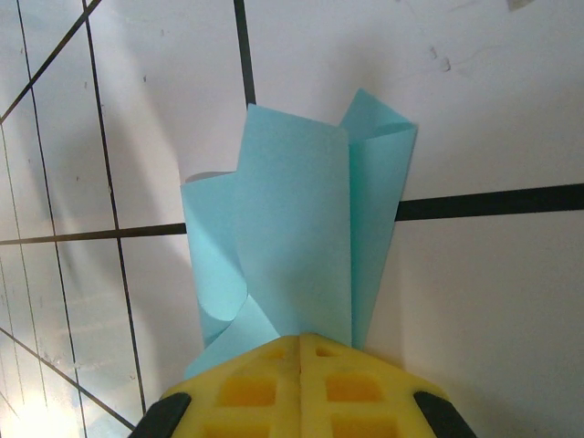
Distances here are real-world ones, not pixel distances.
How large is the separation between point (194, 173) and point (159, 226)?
0.033 metres

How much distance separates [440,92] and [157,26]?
0.104 m

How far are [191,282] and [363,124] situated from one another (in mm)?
85

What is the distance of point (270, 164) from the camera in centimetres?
8.6

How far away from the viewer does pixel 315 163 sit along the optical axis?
0.255 feet

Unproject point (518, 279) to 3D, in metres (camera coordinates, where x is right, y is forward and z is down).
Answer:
(0.038, 0.060, 0.010)

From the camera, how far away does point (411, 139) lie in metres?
0.069

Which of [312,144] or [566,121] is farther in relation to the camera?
[312,144]

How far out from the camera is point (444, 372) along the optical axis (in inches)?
2.79

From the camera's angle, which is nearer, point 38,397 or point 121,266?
point 121,266

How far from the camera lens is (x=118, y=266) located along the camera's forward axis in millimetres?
170

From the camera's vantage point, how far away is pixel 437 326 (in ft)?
0.232

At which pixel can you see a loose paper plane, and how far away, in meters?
(292, 237), 0.085 meters

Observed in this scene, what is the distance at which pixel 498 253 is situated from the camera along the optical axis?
0.204 feet

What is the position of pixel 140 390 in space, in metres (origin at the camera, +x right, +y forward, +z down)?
(-0.073, 0.171, 0.080)

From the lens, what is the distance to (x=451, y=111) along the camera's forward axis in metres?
0.064

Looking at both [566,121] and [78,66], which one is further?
[78,66]

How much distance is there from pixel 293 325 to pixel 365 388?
0.026 meters
